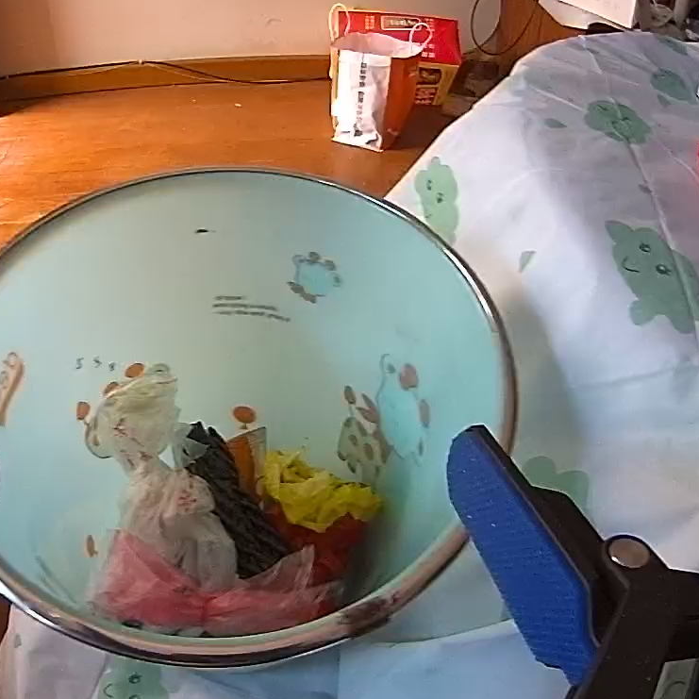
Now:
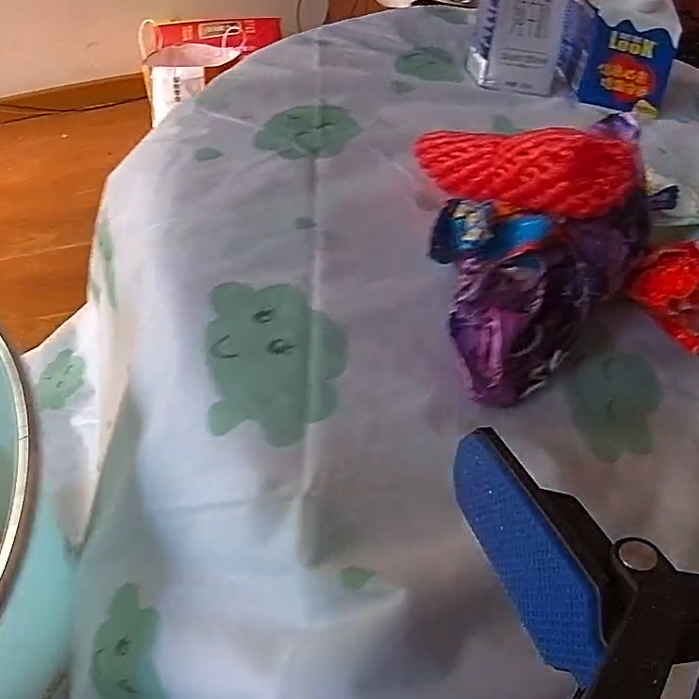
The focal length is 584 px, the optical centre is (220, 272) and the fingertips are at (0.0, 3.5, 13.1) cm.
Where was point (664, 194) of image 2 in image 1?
out of view
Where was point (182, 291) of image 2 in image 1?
[585, 221]
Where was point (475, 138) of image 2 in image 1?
out of view
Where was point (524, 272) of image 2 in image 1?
out of view
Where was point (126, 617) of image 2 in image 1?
[549, 481]
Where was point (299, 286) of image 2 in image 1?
[658, 231]
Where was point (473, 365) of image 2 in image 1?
out of view
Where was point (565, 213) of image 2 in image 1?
out of view
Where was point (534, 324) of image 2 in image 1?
out of view
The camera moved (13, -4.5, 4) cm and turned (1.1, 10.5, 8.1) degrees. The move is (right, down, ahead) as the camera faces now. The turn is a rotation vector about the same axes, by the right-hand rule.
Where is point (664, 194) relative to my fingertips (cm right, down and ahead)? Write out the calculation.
In image 1: out of view, so can't triangulate
Estimated depth ≈ 21.1 cm
Right of the camera ≈ 20.6 cm
Down from the camera ≈ -3.6 cm
From the fingertips = (right, down, depth) - fingertips = (20.6, -3.6, 21.1) - (0.0, 3.5, 13.1) = (20.6, -7.1, 8.0) cm
Between the fingers? no
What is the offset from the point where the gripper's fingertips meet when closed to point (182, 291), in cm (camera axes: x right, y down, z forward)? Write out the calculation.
In image 1: (585, 221)
Lens distortion: too large to triangulate
Estimated depth ≈ 21.3 cm
Right of the camera = (x - centre x) × depth / focal length = (182 - 220) × 21.3 / 584 = -1.4 cm
Down from the camera = (y - centre y) × depth / focal length = (291 - 272) × 21.3 / 584 = 0.7 cm
From the fingertips = (right, down, depth) - fingertips = (-1.4, 0.7, 21.3) - (0.0, 3.5, 13.1) = (-1.4, -2.8, 8.2) cm
Between the fingers? no
